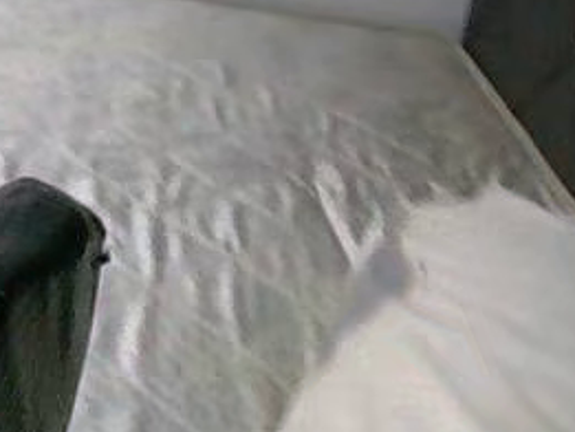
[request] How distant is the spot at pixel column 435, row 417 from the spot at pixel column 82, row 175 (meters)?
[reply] Around 0.544 m
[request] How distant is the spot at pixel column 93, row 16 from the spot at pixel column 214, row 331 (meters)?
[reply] Around 0.696 m
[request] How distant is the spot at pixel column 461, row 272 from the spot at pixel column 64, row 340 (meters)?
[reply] Around 0.545 m
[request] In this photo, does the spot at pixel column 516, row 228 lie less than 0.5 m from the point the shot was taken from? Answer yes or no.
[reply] No
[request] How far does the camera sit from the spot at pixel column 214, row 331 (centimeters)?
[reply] Around 75.2 cm
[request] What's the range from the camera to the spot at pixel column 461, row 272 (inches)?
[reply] Around 24.3 in
